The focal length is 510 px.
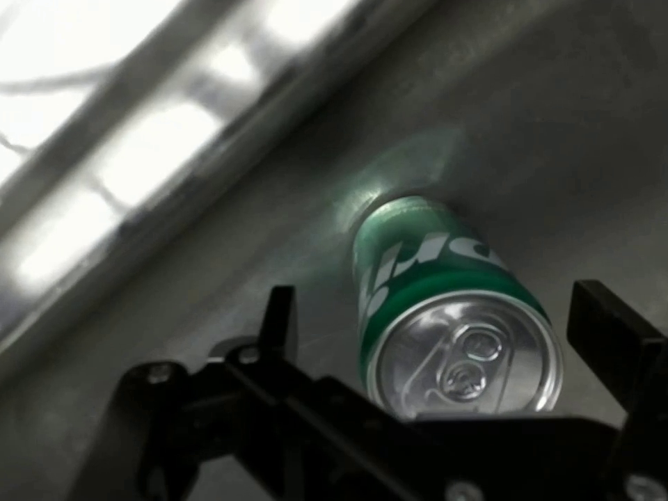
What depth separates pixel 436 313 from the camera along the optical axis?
5.35 inches

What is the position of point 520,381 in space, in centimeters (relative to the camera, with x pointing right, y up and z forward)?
(5.2, -3.7, 14.2)

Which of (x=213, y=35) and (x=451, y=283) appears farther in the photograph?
(x=451, y=283)

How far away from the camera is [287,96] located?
10.5 centimetres

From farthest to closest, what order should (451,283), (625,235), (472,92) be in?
(625,235) → (472,92) → (451,283)

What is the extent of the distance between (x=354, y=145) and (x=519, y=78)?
0.073m

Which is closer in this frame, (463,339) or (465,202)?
(463,339)

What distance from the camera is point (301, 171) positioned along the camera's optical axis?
0.221 metres

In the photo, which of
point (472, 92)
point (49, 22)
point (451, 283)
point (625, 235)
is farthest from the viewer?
point (625, 235)

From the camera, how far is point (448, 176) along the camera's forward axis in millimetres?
223

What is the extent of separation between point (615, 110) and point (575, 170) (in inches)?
1.12

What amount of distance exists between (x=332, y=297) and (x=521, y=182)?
101 millimetres

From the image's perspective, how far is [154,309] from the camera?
24.1 centimetres

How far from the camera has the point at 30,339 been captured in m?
0.130

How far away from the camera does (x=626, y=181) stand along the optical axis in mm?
223

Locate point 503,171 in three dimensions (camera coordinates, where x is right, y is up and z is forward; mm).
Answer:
(74, 35, 222)

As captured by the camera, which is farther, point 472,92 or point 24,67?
point 472,92

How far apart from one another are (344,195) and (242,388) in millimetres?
132

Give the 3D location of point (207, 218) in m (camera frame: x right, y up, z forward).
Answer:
(-0.057, 0.014, 0.227)

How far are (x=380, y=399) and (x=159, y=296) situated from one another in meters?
0.135

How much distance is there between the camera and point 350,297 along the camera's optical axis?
244 millimetres

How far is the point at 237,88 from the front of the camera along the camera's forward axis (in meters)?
0.098

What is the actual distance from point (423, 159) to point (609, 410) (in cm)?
17.0
